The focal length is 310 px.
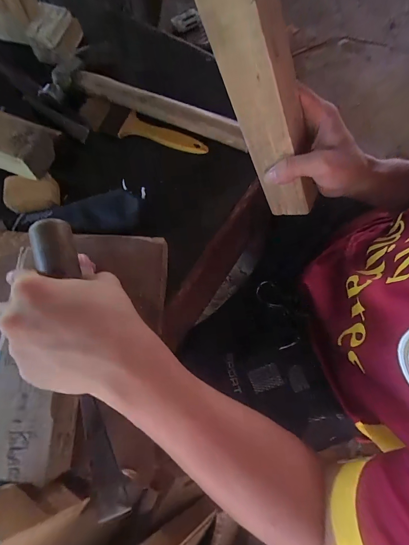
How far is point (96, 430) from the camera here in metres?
0.225

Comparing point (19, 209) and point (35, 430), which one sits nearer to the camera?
point (35, 430)

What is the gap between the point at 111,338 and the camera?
0.650 feet

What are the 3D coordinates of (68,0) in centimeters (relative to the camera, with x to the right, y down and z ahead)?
(-21.2, -42.5, 47.7)

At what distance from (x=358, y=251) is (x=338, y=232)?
3.2cm

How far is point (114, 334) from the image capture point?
7.84 inches

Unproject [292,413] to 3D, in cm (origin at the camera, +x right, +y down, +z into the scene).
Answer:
(11.0, 17.6, 38.2)

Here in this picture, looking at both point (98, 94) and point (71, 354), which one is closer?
point (71, 354)

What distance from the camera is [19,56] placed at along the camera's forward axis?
0.410 m

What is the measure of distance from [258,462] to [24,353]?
179 mm

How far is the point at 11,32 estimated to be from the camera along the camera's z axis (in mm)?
420

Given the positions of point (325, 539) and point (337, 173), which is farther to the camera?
point (337, 173)

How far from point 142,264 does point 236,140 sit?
192 millimetres

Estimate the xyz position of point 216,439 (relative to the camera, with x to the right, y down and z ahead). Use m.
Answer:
(0.008, 0.116, 0.211)

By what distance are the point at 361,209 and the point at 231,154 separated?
0.169 meters

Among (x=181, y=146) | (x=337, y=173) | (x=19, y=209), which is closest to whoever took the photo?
(x=337, y=173)

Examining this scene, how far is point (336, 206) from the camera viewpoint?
360 mm

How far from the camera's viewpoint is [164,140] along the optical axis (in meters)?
0.393

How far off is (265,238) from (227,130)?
140 mm

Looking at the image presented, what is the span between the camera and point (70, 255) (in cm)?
25.6

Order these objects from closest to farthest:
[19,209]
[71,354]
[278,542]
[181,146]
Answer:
1. [71,354]
2. [278,542]
3. [19,209]
4. [181,146]

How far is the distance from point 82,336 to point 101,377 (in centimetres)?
2.8

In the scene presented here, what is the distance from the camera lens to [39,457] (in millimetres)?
232
